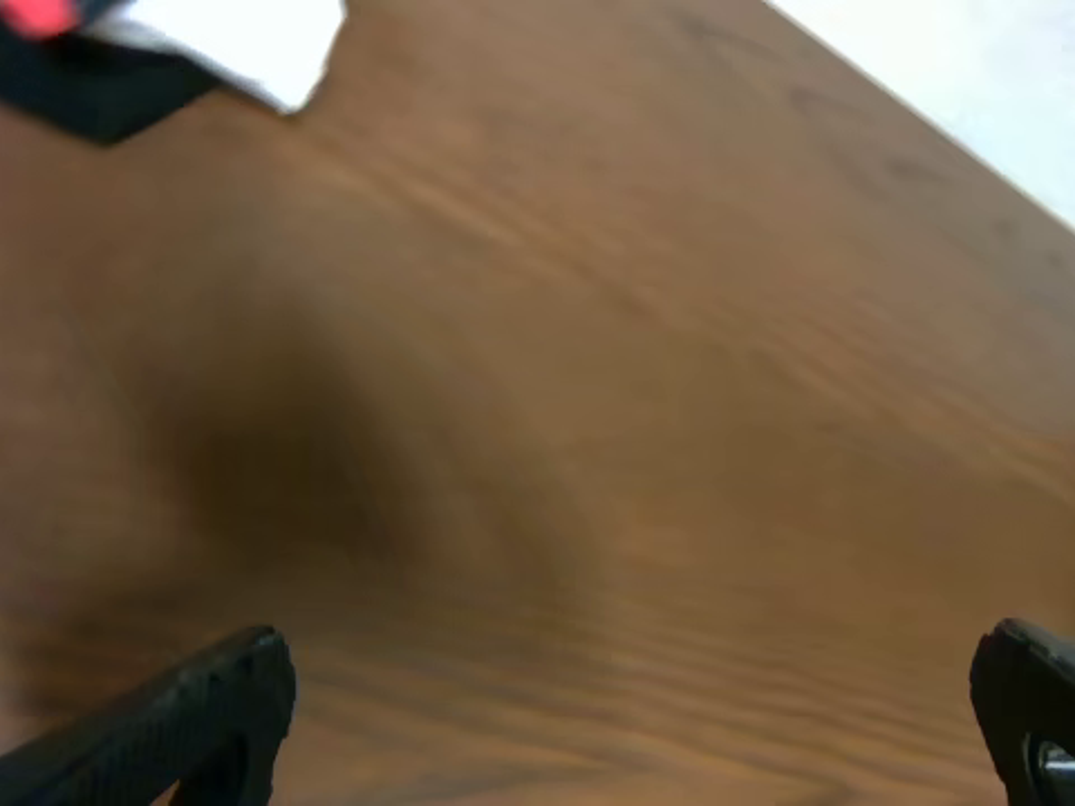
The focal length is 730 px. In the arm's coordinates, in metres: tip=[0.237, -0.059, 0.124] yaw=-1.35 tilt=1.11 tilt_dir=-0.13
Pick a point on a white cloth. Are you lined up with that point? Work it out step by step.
White cloth: pixel (256, 41)
Spot straight below the gripper: (342, 746)
Offset right in the image ~ -0.079 m
Offset up in the image ~ 0.193 m
Image right, in the arm's axes = (cos(yaw), sin(yaw)) = (cos(-1.35), sin(-1.35)) = (0.219, -0.976)
Image up, in the arm's axes = (-sin(yaw), cos(yaw)) = (0.976, 0.219)
Move = offset right * image right + offset up * image up = -0.079 * (0.219, -0.976) + 0.193 * (0.976, 0.219) = (0.171, 0.119) m
Goal = tip + move = (0.237, -0.059) + (0.171, 0.119) = (0.408, 0.060) m
Length of the move = sqrt(0.171**2 + 0.119**2) = 0.208 m
Lined up (within 0.02 m)? 0.208 >= 0.02, so no
